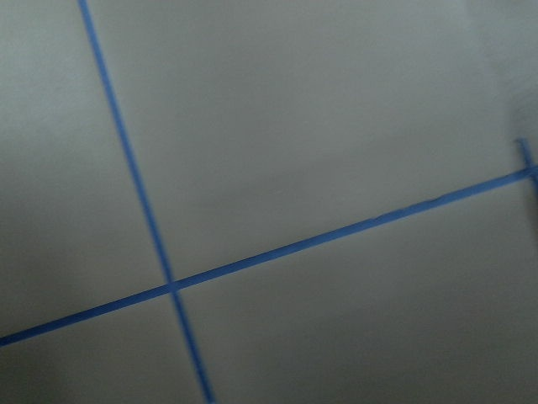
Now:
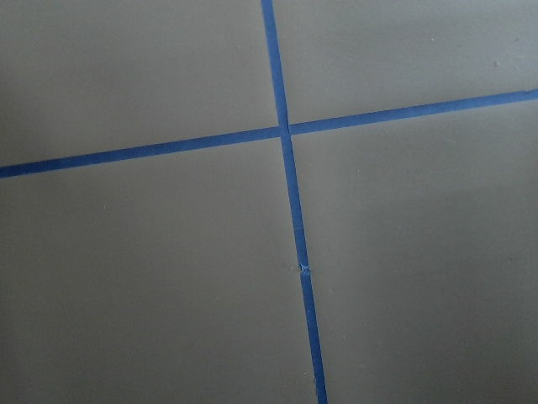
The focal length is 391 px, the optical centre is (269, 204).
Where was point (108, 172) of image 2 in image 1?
[43, 341]
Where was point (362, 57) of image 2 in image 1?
[225, 217]
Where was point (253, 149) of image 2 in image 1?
[149, 306]
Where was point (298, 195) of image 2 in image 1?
[192, 340]
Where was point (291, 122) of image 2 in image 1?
[176, 279]
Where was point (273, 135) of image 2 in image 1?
[164, 292]
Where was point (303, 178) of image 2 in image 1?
[194, 324]
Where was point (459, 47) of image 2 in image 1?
[305, 193]
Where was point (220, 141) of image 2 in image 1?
[123, 304]
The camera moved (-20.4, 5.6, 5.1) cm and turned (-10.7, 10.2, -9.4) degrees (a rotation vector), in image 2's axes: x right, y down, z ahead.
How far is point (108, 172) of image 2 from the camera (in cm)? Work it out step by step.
Same point in image 1: (43, 341)
Lens distortion: small
Corrected for the turn = (43, 341) rotated by (10.7, -10.2, 9.4) degrees = (-65, 229)
Disparity in x = -65 − 108 = -173 px
Pixels from centre = -65 − 269 = -334 px
Depth = (focal length × move right − pixels from centre × move ahead) / disparity = (391 × (-20.4) − (-334) × 5.1) / (-173) = (-7976.4 − (-1703.4)) / (-173) = -6273 / (-173) = 36.3 cm
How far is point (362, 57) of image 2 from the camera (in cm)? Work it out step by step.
Same point in image 1: (225, 217)
Lens distortion: small
Corrected for the turn = (225, 217) rotated by (10.7, -10.2, 9.4) degrees = (156, 129)
Disparity in x = 156 − 362 = -206 px
Pixels from centre = 156 − 269 = -113 px
Depth = (focal length × move right − pixels from centre × move ahead) / disparity = (391 × (-20.4) − (-113) × 5.1) / (-206) = (-7976.4 − (-576.3)) / (-206) = -7400.1 / (-206) = 35.9 cm
